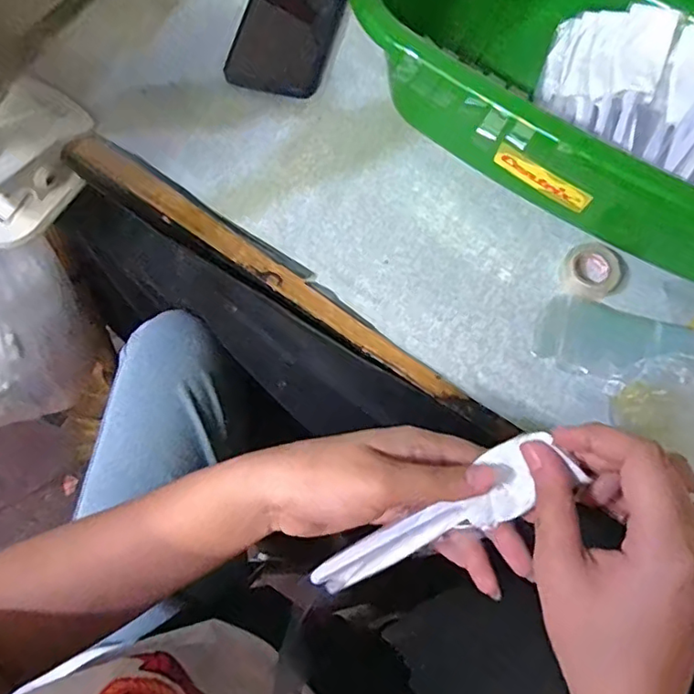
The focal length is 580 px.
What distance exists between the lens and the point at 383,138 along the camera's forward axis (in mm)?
482

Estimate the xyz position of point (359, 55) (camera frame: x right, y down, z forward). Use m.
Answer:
(0.011, -0.254, 0.506)

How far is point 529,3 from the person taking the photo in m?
0.51

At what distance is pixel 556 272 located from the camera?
0.44 metres

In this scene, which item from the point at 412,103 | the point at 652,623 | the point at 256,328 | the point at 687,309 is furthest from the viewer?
the point at 256,328

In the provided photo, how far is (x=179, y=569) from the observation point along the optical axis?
0.33 m

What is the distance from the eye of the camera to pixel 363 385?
1.764 ft

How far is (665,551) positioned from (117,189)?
1.494ft

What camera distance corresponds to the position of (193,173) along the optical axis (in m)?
0.48

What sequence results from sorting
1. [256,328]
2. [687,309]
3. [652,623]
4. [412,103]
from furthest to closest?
[256,328]
[412,103]
[687,309]
[652,623]

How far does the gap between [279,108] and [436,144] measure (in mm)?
137

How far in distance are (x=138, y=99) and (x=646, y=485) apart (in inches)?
19.02

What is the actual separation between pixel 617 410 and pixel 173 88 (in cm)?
44.5

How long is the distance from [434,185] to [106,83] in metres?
0.29

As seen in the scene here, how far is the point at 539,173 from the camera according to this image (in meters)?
0.41

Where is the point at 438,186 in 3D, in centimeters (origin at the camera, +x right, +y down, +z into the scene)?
(7.4, -12.9, 46.9)

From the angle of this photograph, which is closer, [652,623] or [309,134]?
[652,623]

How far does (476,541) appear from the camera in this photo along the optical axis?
1.050 ft

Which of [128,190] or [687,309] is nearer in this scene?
[687,309]

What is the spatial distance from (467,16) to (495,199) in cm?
16.4

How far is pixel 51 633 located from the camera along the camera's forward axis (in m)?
0.33

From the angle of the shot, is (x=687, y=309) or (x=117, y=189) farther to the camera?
(x=117, y=189)

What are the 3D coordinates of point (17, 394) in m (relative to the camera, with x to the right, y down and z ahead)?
(-0.357, 0.052, 0.631)
